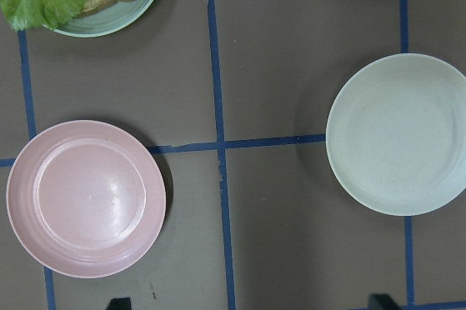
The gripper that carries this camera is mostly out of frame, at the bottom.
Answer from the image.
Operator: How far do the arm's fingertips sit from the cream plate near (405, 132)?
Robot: 42.5 centimeters
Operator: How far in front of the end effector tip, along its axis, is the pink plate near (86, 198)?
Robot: 35.6 centimeters
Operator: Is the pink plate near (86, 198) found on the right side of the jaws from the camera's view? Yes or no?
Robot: no
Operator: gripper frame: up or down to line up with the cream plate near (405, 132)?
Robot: up
